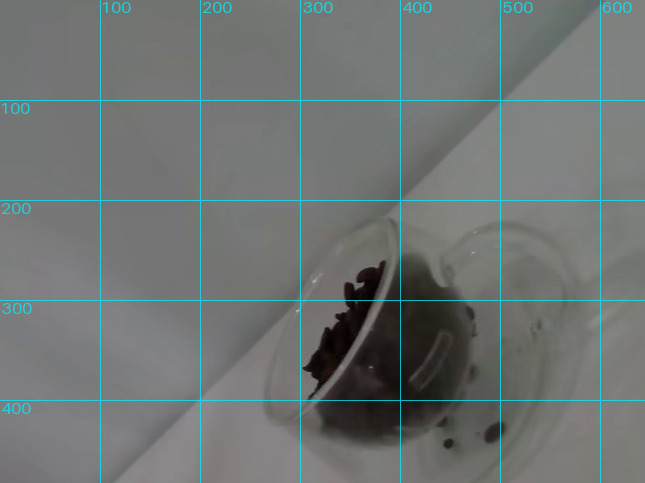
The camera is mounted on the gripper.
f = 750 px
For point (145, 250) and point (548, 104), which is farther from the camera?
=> Point (145, 250).
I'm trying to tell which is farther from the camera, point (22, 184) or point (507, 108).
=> Point (22, 184).
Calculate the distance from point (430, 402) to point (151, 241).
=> 0.350 m.
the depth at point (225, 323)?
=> 0.571 m.
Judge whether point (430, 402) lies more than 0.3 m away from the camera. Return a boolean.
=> False
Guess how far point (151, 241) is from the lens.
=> 0.530 m.
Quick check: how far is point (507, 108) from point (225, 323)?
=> 0.283 m.
